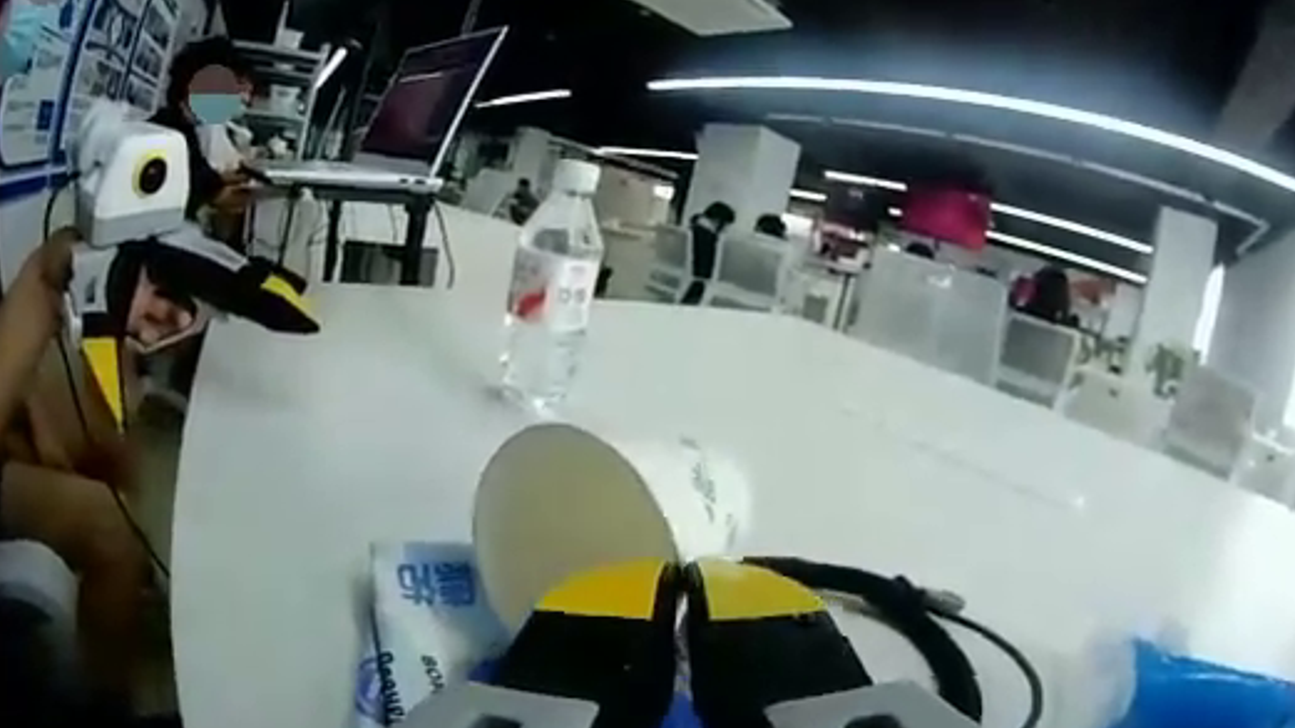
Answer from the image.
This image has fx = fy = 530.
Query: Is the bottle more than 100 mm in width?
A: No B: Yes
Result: A
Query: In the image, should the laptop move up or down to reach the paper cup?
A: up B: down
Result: B
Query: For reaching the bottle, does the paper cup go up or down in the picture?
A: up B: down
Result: A
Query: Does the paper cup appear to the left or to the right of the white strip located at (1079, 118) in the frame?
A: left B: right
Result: A
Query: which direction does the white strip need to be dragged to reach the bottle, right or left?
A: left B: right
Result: A
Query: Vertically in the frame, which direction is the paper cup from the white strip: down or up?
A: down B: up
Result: A
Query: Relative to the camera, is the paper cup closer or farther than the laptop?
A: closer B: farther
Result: A
